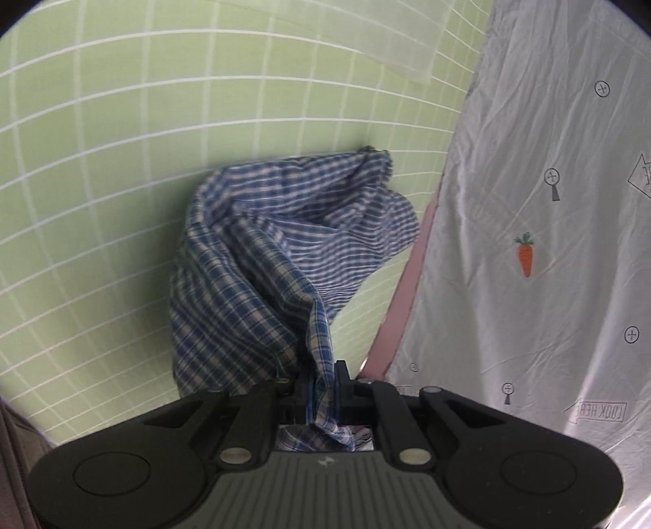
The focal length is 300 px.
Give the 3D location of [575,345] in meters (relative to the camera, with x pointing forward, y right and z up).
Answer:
(0.374, 0.434, -0.086)

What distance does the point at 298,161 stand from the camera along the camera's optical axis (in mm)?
252

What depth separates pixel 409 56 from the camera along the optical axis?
0.844 feet

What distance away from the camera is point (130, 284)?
0.23m

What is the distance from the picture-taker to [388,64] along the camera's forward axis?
0.25m

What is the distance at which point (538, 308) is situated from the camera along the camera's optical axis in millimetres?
417

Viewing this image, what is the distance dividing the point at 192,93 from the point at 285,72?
0.08 m

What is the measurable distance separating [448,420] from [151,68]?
248 millimetres

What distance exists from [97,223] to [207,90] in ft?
0.43

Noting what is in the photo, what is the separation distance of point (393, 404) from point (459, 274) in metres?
0.52

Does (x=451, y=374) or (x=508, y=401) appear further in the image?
(x=451, y=374)

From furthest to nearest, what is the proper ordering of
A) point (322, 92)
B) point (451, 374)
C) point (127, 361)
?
point (451, 374) → point (127, 361) → point (322, 92)

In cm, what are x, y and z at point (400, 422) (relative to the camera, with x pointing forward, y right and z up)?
(7.3, 2.1, -3.4)

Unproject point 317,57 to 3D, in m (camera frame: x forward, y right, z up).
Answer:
(0.206, -0.004, 0.210)

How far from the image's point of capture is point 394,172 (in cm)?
38.4

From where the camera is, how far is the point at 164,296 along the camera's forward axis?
0.27 m

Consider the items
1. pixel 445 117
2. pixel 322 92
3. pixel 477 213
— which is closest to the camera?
pixel 322 92

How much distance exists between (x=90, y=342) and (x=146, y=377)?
0.325 ft

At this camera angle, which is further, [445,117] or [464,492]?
[445,117]

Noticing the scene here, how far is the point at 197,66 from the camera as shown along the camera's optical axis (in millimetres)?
156

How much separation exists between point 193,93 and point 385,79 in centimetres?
21.2

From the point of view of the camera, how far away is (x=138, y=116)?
15.4 cm

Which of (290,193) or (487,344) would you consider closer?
(290,193)
